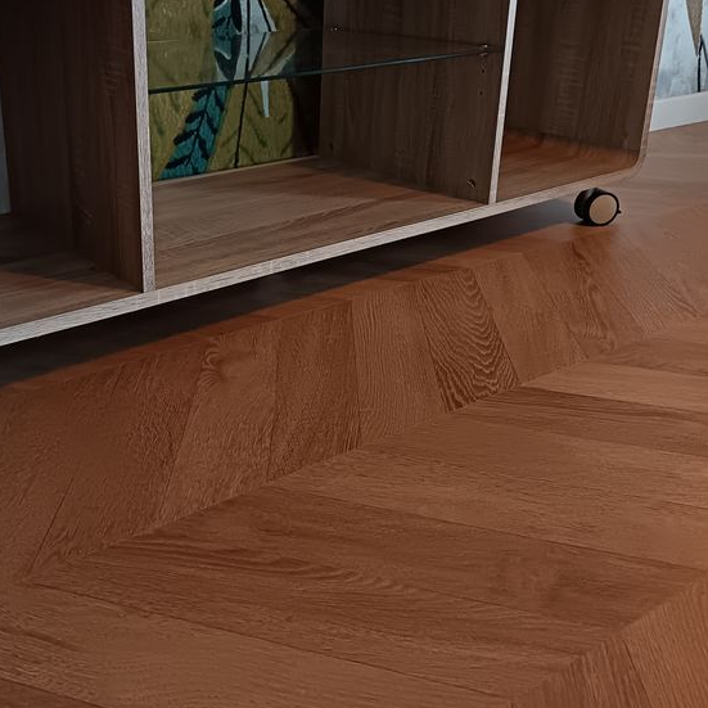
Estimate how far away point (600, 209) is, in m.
1.555
